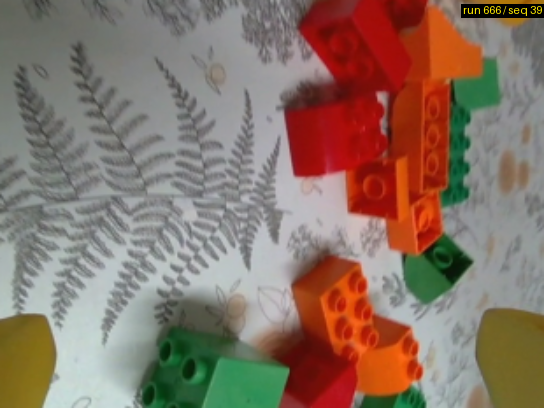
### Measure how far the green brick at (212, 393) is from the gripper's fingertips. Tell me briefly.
The distance from the fingertips to the green brick at (212, 393) is 0.07 m.

